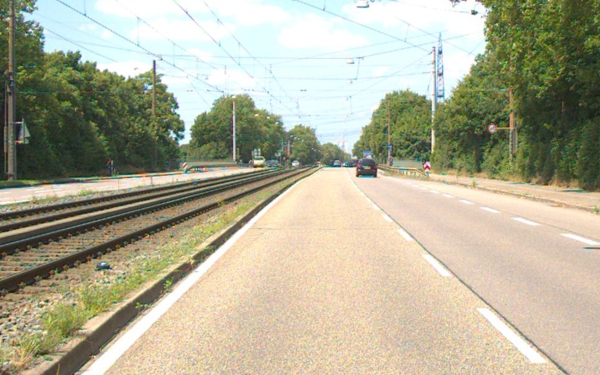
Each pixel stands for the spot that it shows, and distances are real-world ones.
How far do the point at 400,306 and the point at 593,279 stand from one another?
3.74 meters

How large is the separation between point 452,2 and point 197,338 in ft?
171

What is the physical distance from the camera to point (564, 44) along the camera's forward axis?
43.0 meters

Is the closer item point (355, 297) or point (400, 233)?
point (355, 297)

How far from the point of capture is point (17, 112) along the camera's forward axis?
258 feet

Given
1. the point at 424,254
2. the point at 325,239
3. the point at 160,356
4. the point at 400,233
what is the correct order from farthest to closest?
the point at 400,233
the point at 325,239
the point at 424,254
the point at 160,356

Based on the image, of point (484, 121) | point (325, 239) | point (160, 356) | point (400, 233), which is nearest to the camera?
point (160, 356)

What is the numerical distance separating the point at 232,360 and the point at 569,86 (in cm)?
4279

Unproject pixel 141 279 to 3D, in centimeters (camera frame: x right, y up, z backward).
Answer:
(-177, -98, -1175)

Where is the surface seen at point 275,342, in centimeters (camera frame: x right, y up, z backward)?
(-20, -122, -871)

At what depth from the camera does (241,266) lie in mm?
14739

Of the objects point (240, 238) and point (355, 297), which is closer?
point (355, 297)

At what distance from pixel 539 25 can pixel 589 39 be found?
40.3 feet

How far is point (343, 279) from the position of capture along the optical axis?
43.7ft

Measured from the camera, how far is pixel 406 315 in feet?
33.5

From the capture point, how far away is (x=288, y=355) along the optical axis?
27.0 feet

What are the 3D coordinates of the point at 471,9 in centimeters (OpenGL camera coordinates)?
(969, 959, -5824)

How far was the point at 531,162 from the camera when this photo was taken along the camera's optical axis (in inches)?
2432

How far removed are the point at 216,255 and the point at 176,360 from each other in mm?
8375

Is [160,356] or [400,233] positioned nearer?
[160,356]

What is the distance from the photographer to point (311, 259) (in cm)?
1587

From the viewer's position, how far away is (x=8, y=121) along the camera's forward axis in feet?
257

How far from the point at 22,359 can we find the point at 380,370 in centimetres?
251
